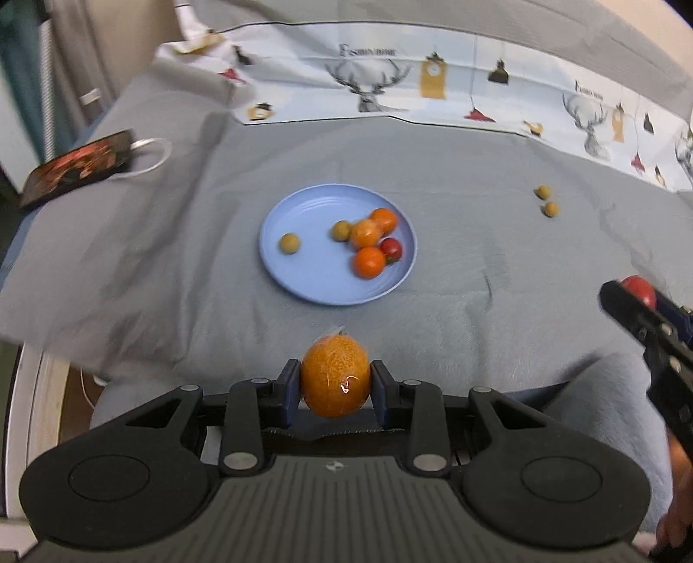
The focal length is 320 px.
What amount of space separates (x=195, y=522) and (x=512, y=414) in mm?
84

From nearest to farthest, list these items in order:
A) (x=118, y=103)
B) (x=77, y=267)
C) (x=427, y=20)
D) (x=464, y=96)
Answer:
(x=77, y=267), (x=118, y=103), (x=427, y=20), (x=464, y=96)

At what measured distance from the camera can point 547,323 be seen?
0.370 metres

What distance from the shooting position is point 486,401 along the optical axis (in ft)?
0.279

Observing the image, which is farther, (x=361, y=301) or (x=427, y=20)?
(x=427, y=20)

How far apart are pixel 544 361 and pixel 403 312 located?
0.658 feet

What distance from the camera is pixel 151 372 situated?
0.981ft

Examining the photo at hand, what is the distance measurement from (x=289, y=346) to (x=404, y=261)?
17.6cm

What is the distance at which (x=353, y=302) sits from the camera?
1.180ft

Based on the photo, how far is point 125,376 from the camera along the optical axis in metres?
0.266

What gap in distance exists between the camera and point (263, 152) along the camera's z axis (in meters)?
0.525

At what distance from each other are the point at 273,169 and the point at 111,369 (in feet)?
1.282

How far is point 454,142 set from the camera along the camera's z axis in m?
0.559

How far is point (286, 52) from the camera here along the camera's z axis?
55.1 centimetres

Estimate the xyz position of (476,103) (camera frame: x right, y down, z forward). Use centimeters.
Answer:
(33.4, -44.6, 62.7)

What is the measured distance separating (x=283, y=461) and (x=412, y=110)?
28.20 inches

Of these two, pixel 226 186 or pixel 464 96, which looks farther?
pixel 464 96

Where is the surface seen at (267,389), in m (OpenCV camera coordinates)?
(-0.023, 0.033, 0.102)

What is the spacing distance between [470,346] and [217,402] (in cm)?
33.0

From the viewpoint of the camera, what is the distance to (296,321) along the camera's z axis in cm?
36.5

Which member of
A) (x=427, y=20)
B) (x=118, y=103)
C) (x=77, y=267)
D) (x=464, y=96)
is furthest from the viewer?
(x=464, y=96)

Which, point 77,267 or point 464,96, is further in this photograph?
point 464,96

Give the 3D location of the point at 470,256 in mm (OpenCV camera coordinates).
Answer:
(187, -47, 424)
